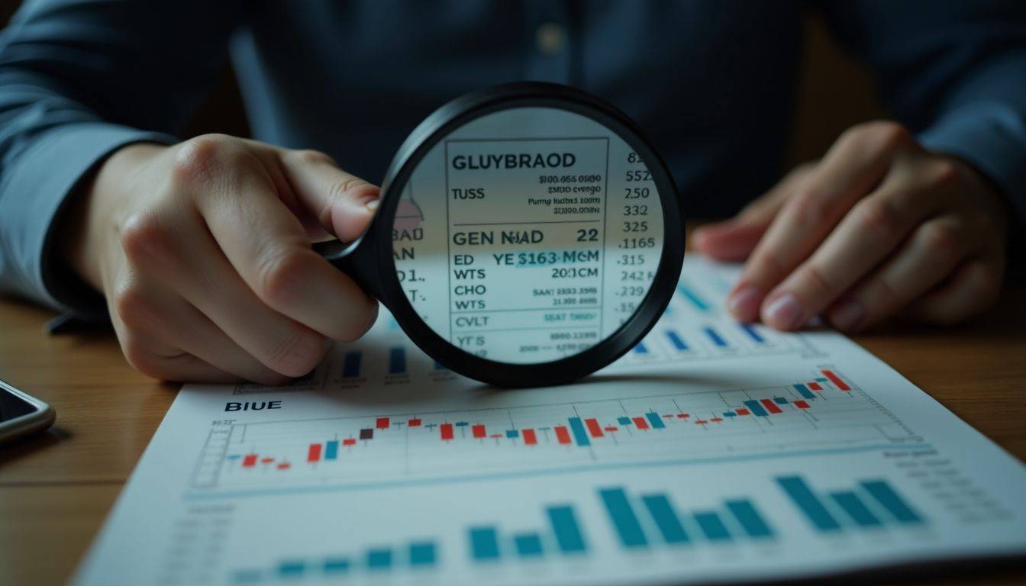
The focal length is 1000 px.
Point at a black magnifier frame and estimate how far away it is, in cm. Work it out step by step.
Location: (398, 175)
Opposite edges: (315, 249), (682, 226)
Apparent size = √((682 − 315)² + (249 − 226)²) = 368 px
Actual size ≈ 10.9 cm
Depth = focal length × actual size ÷ apparent size = 1000 × 10.9 ÷ 368 = 29.6 cm
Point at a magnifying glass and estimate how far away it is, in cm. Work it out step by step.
Location: (522, 236)
Opposite edges: (334, 264), (679, 208)
Apparent size = √((679 − 334)² + (264 − 208)²) = 350 px
Actual size ≈ 10.6 cm
Depth = focal length × actual size ÷ apparent size = 1000 × 10.6 ÷ 350 = 30.3 cm
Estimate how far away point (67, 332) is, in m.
0.37
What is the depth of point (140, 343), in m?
0.31
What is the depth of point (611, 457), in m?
0.28
